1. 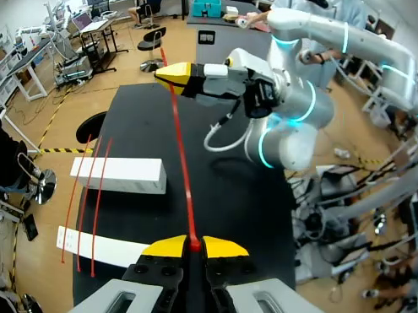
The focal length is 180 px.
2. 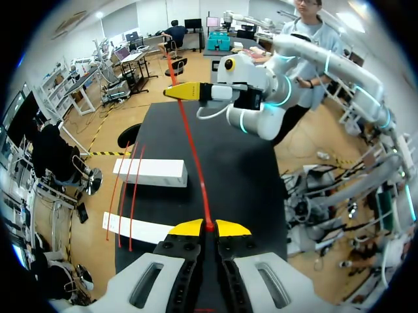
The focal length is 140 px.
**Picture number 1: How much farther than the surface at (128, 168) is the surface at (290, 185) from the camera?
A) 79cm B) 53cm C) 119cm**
A)

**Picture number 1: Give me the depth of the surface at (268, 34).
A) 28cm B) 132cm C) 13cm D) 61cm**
B)

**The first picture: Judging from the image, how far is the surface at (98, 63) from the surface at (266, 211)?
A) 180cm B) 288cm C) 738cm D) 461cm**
B)

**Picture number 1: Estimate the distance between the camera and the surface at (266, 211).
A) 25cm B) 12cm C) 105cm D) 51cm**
D)

